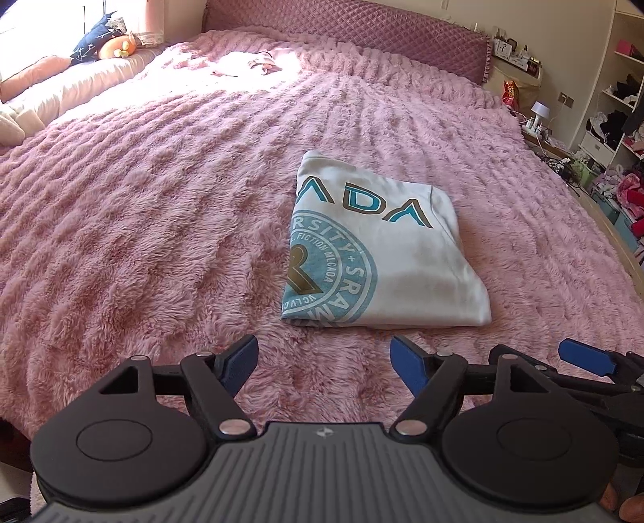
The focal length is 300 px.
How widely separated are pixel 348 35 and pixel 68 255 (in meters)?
2.005

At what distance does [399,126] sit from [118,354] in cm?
88.8

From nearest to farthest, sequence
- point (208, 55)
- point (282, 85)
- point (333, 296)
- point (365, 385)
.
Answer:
point (365, 385) → point (333, 296) → point (282, 85) → point (208, 55)

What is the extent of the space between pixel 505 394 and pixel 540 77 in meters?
2.574

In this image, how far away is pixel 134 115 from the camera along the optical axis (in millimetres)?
642

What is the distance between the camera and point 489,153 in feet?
2.723

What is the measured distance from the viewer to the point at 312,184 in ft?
1.445

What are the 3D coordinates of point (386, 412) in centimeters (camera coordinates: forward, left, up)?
(25.0, -5.8, -13.3)

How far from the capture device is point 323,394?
0.840 ft

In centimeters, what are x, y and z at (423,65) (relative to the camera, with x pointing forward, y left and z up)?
(151.2, -63.7, 128.5)

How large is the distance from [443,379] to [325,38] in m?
2.094

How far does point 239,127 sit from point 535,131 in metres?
1.562

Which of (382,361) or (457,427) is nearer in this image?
(457,427)

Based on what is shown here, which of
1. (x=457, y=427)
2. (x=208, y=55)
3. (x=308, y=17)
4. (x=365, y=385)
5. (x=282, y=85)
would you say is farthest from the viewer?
(x=308, y=17)

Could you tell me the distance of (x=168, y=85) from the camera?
0.905 meters

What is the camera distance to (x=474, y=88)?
1338 millimetres

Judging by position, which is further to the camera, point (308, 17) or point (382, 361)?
point (308, 17)

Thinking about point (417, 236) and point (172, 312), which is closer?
point (172, 312)

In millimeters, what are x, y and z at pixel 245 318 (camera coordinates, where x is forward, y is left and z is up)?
(294, 78, -50)

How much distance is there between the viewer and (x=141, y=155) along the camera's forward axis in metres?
0.485

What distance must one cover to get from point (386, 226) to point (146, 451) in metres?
0.382

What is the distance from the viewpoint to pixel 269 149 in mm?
543

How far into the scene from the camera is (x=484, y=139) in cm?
94.9
